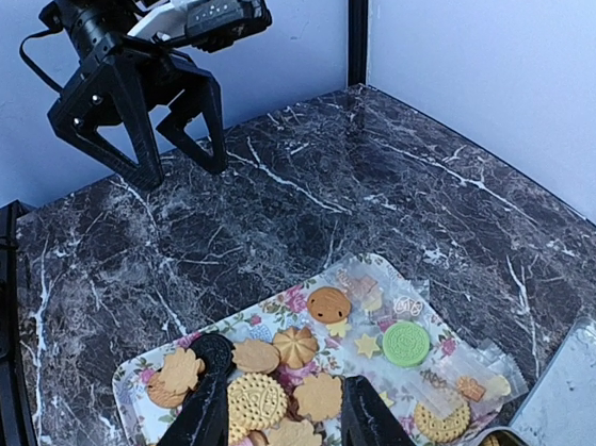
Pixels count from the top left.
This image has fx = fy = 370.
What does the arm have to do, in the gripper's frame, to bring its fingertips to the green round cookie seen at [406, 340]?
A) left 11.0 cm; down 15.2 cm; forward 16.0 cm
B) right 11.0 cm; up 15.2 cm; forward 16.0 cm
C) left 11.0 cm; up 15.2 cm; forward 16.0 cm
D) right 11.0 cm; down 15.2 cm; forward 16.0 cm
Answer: D
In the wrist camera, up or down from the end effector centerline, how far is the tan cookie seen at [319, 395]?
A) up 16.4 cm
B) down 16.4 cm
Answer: B
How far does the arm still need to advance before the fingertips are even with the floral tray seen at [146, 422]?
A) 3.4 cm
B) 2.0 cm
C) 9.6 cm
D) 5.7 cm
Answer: C
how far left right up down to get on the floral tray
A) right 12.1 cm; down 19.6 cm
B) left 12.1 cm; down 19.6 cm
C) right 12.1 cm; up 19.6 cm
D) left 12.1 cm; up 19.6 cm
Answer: B
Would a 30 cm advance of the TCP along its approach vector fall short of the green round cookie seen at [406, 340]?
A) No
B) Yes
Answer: A
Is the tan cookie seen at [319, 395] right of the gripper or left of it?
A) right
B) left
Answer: A
